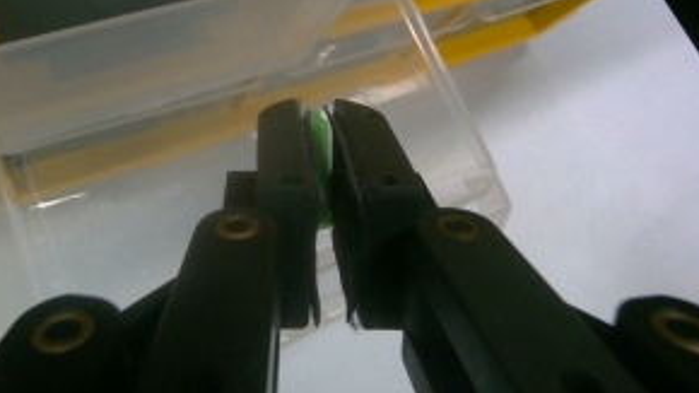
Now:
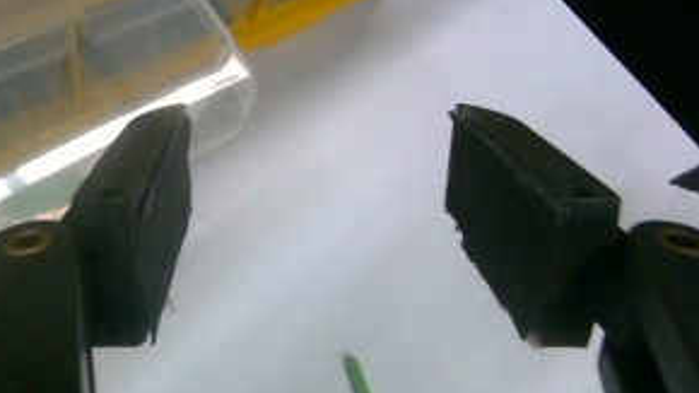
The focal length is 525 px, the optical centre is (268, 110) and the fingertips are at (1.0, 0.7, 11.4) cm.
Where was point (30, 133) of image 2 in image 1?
[194, 135]
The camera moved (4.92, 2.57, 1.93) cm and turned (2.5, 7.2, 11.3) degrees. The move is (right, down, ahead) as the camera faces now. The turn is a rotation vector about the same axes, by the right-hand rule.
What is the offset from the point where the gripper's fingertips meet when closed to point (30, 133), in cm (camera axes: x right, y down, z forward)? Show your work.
Match in image 1: (194, 135)
Lens distortion: small
With the camera's turn undone = (194, 135) rotated by (-2.5, -7.2, -11.3) degrees = (134, 180)
Shift in x = 134 - 30 = 104 px
Pixels from centre = 134 - 268 = -134 px
Depth = (focal length · move right - pixels from centre · move ahead) / shift = (525 · 4.92 - (-134) · 1.93) / 104 = (2583 - (-258.62)) / 104 = 2841.62 / 104 = 27.3 cm
Right of the camera = (x - centre x) · depth / focal length = (30 - 268) · 27.3 / 525 = -12.4 cm
Down from the camera = (y - centre y) · depth / focal length = (133 - 110) · 27.3 / 525 = 1.2 cm
From the fingertips = (right, down, depth) - fingertips = (-12.4, 1.2, 27.3) - (1.0, 0.7, 11.4) = (-13.4, 0.5, 15.9) cm
Between the fingers? no
